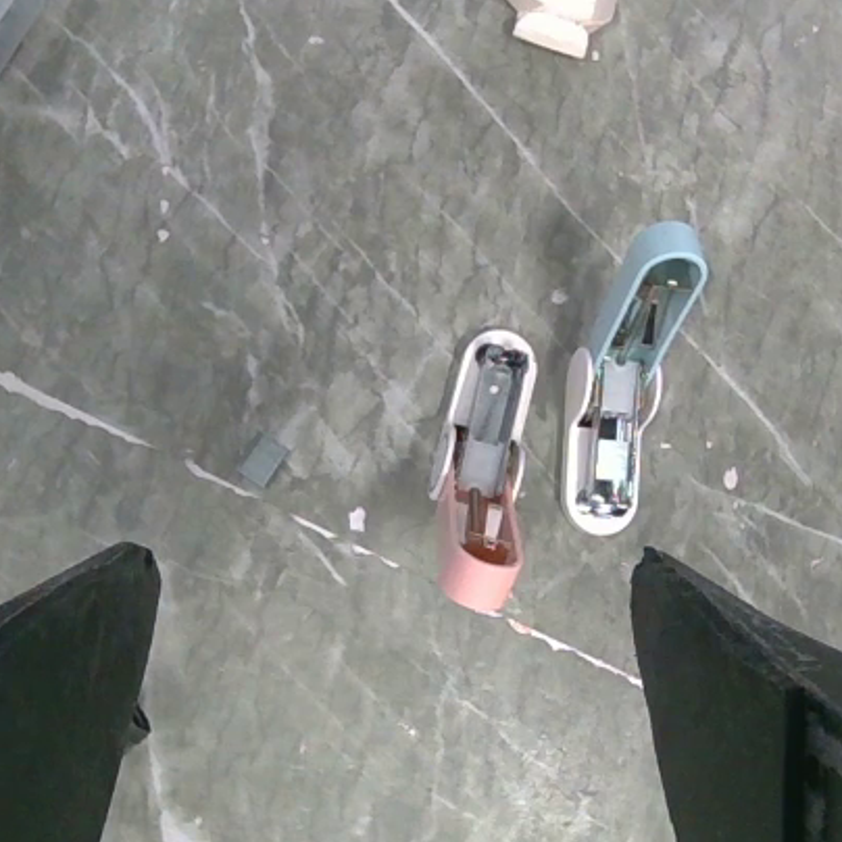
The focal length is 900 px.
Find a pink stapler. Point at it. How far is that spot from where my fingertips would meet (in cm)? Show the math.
Where the fingertips would meet: at (390, 559), depth ≈ 14.9 cm
Pink stapler: at (482, 459), depth ≈ 31.1 cm
Ahead = object depth − fingertip depth = 31.1 − 14.9 = 16.2 cm
Right of the fingertips ≈ 2.5 cm
Down from the fingertips ≈ -1.5 cm
Distance = √(ahead² + right² + down²) = √(16.2² + 2.5² + (-1.5)²) = 16.5 cm
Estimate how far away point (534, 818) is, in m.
0.319
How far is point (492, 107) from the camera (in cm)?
34.1
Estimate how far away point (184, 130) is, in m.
0.323
